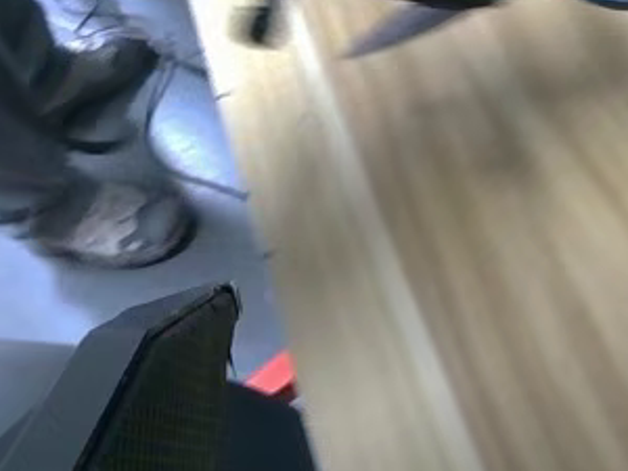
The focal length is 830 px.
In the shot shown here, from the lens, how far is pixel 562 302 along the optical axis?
28.1 centimetres

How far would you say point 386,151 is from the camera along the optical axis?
342mm

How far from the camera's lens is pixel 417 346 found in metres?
0.290

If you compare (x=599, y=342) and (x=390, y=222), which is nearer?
(x=599, y=342)

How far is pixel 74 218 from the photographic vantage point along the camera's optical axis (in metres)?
1.141

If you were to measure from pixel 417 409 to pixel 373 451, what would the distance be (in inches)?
0.80

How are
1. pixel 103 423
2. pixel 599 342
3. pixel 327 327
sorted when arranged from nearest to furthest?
pixel 103 423 < pixel 599 342 < pixel 327 327

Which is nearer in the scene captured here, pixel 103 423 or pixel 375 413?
pixel 103 423

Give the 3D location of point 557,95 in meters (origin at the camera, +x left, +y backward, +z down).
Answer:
(-0.100, -0.328, -0.058)

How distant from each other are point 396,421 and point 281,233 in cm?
9.7

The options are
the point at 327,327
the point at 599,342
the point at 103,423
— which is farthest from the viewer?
the point at 327,327

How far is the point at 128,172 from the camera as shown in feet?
4.150

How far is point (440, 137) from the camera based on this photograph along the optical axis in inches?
13.26

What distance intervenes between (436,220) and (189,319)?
233 mm

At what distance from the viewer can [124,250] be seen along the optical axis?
3.670 ft

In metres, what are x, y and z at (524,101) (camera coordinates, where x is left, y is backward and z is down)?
(-0.087, -0.332, -0.055)

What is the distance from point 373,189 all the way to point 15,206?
84.4 centimetres

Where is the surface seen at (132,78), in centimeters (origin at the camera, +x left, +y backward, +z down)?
(29.2, -139.3, -25.7)

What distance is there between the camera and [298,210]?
343 millimetres

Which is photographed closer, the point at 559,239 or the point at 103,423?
the point at 103,423

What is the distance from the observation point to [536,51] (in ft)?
1.128

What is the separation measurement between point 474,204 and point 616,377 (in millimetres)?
87
